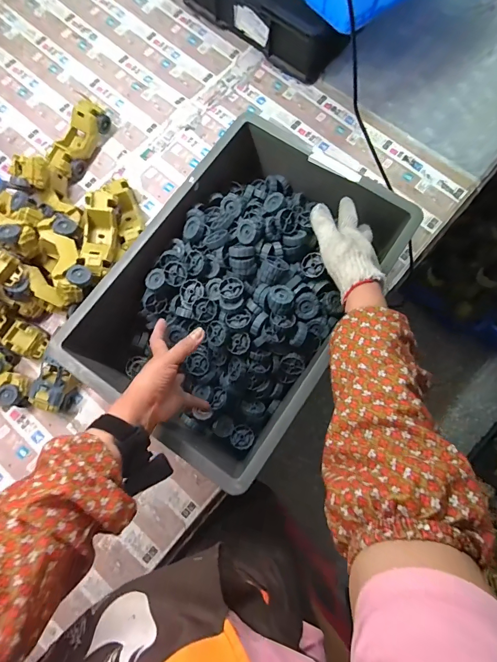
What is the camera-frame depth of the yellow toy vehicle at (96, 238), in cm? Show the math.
Edge pixels: (104, 191), (96, 276)
Real size parallel to the image plane: about 15.6 cm
Size in pixels = sqrt((104 - 96)^2 + (276 - 191)^2) = 85 px
Focal length: about 350 px
Distance from the camera = focal length * real size / size in pixels = 350 * 15.6 / 85 = 64.2 cm
